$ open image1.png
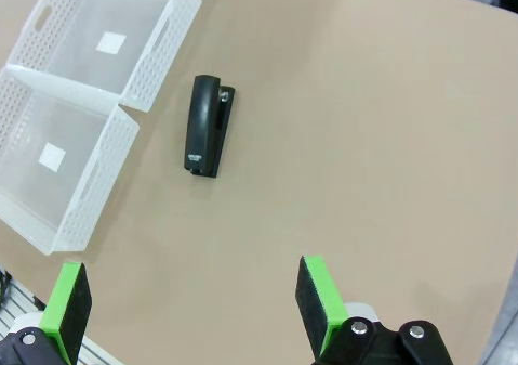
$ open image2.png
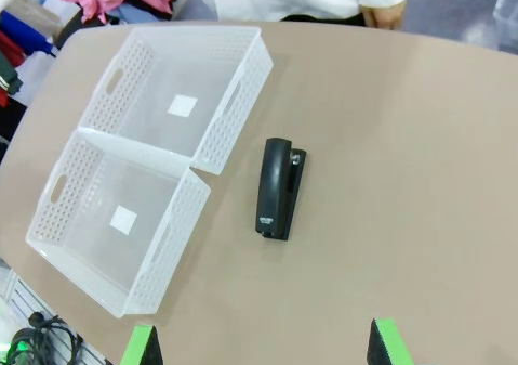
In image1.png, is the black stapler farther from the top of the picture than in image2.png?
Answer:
no
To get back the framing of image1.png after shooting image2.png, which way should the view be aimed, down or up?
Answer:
down
